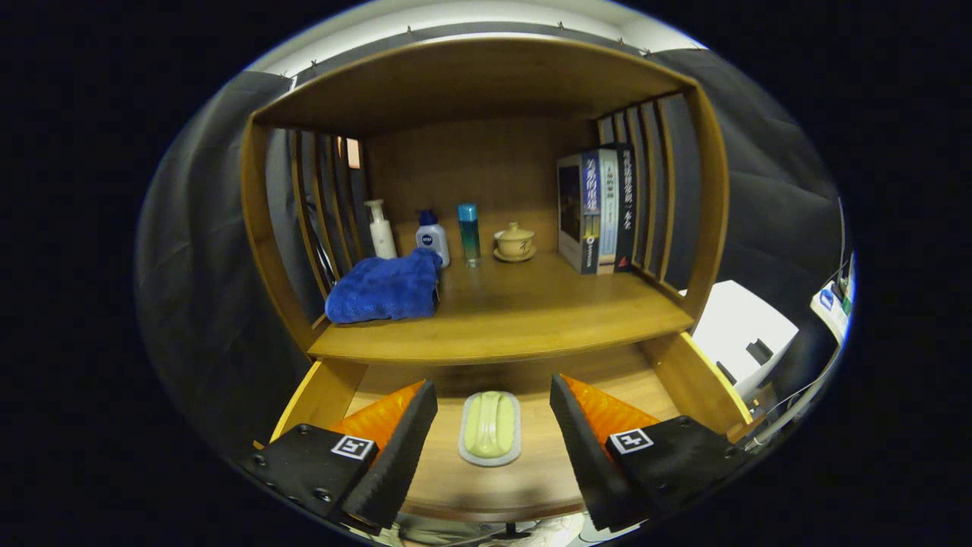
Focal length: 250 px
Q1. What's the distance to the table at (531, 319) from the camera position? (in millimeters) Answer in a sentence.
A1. The table at (531, 319) appears at a camera distance of 320 mm.

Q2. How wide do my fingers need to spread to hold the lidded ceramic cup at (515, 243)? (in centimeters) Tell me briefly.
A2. The lidded ceramic cup at (515, 243) is roughly 8.0 cm across.

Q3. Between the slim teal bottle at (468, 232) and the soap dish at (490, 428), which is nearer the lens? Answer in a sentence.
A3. Between the soap dish at (490, 428) and the slim teal bottle at (468, 232), the one more in the foreground is the soap dish.

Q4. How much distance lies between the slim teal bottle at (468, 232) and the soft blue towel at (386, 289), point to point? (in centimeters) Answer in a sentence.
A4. The distance separating the slim teal bottle at (468, 232) and the soft blue towel at (386, 289) is roughly 23.0 cm.

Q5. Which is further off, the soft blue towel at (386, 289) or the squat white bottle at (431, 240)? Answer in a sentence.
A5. Of the pair the soft blue towel at (386, 289) and the squat white bottle at (431, 240), the one farther out is the squat white bottle.

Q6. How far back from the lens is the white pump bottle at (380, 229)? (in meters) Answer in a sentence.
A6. The distance from the camera to the white pump bottle at (380, 229) is 0.463 m.

